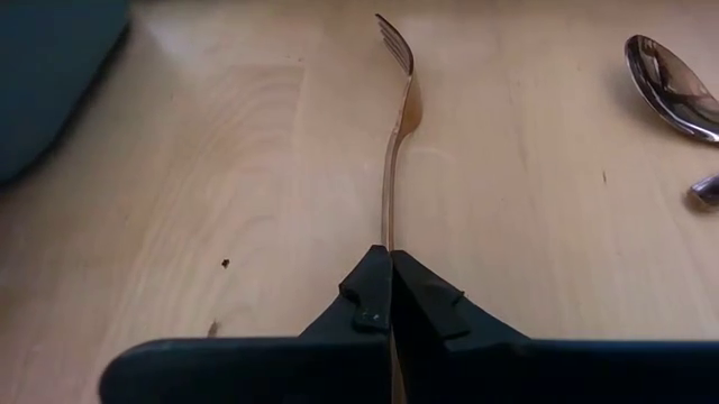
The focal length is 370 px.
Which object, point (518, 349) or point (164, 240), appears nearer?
point (518, 349)

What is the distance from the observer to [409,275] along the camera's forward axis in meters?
0.086

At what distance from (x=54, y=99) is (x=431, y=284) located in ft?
0.656

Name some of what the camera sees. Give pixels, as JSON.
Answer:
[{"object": "copper fork", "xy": [396, 134]}, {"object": "worktop", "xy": [225, 168]}]

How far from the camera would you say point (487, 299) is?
123mm

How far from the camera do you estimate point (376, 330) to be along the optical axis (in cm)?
6.1

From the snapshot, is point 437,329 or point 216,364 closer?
point 216,364

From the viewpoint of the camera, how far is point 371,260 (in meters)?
0.096

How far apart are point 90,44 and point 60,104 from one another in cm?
4.1

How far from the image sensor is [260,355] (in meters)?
0.035

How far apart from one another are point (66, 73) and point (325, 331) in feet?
0.664

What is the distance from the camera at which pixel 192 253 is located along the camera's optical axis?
5.69 inches

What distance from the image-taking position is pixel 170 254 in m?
0.145

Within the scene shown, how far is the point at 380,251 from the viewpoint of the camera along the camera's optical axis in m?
0.104

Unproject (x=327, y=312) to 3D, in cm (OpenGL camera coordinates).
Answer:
(-0.7, -2.0, -6.8)

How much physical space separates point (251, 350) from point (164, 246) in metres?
0.132

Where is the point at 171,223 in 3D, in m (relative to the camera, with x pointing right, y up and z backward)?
(-0.080, -0.008, -0.152)

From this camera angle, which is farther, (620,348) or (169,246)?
(169,246)
